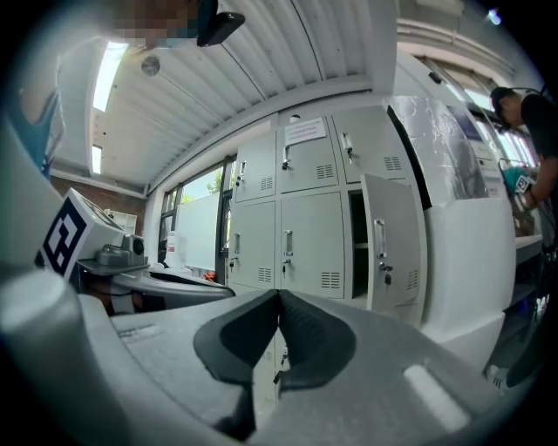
Find the distance between the spot at pixel <168, 146> and the camera. In m, please. Digits only.
Answer:
1.92
Which is nearer in depth, the spot at pixel <173, 206> or the open locker door?
Answer:
open locker door
How far away from the viewer does the spot at pixel <338, 250> sit? In m, please. Digits only.
Answer:
0.47
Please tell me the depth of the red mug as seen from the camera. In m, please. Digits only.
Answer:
no red mug visible
